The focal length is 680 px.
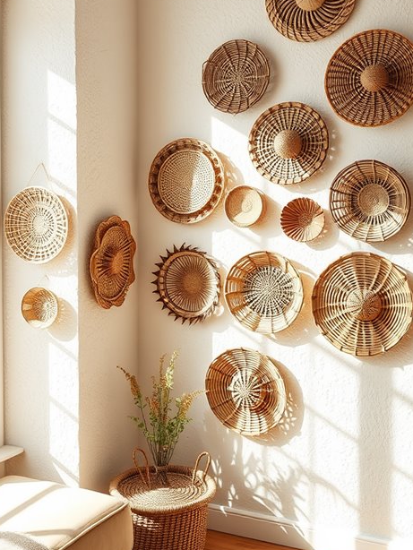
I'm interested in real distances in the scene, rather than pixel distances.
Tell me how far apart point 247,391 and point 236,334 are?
0.25 meters

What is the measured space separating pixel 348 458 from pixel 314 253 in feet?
2.79

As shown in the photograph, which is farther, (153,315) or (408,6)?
(153,315)

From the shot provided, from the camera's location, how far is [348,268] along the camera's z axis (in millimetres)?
2718

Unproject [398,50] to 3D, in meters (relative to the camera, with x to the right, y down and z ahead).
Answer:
(0.72, -0.84, 2.55)

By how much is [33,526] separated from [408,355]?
1.51 metres

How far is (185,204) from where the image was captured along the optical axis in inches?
119

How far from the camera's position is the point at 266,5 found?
9.10 feet

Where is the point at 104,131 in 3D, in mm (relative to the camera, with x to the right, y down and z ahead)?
(-433, -610, 2852)

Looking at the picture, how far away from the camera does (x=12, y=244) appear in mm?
2735

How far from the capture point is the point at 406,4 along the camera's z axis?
2565 mm

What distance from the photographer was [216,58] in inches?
114

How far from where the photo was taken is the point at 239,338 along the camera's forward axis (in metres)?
2.99

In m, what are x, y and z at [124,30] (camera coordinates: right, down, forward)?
(-0.36, -1.08, 2.97)

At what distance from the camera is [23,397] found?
9.28 ft

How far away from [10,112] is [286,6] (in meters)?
1.21

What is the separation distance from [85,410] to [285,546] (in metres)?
1.05

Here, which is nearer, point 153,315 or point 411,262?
point 411,262

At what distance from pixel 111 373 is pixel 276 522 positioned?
95cm

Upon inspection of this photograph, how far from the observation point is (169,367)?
2892 mm
